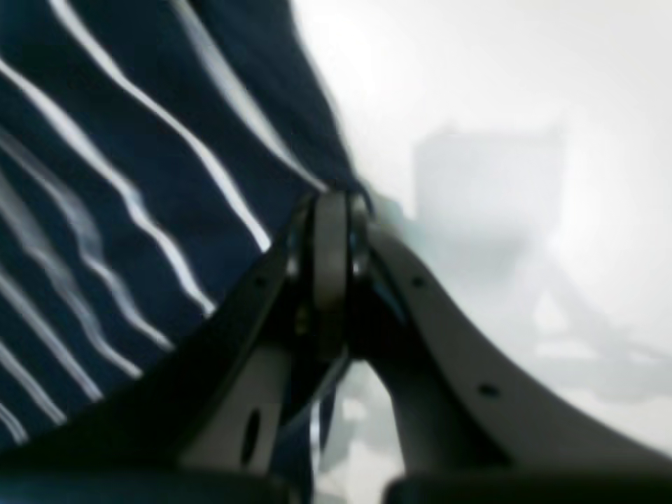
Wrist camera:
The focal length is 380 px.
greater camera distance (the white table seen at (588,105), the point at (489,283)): point at (489,283)
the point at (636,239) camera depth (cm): 11.6
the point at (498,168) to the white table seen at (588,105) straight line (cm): 2.8
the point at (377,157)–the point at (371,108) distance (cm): 1.4
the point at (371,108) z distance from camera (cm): 11.5
